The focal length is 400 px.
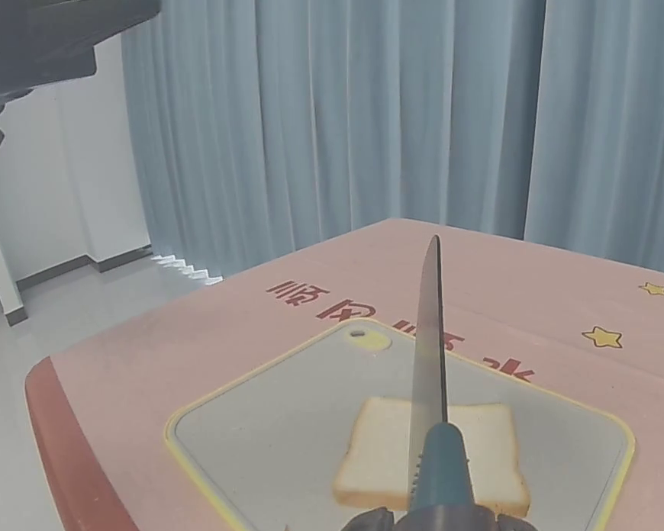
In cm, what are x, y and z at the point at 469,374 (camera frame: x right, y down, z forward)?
(9.8, 8.0, 26.9)

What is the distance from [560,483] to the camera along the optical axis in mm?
166

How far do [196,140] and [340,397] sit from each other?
2255 mm

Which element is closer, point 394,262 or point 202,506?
point 202,506

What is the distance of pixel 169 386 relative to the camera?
12.09 inches

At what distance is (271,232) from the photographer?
1.988 meters

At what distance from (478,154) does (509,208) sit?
18.0 cm

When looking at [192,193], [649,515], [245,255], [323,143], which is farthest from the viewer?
[192,193]

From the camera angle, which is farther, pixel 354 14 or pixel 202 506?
pixel 354 14

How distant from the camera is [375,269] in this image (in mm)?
488

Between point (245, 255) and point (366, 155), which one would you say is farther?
point (245, 255)

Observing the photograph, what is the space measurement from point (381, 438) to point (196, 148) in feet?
7.620

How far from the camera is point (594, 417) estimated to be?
0.205 m

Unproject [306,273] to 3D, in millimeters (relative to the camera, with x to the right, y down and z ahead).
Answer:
(-32, 10, 502)

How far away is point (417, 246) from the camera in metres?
0.557

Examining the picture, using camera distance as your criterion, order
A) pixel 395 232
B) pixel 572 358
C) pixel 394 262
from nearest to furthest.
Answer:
pixel 572 358 < pixel 394 262 < pixel 395 232

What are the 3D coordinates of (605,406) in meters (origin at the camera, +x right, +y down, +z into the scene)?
(0.182, 0.095, 0.214)

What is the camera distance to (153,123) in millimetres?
2614

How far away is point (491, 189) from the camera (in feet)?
3.383

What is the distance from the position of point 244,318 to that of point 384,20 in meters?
1.207

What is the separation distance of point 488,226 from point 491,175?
14.7 cm

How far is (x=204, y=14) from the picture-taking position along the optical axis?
189.4cm
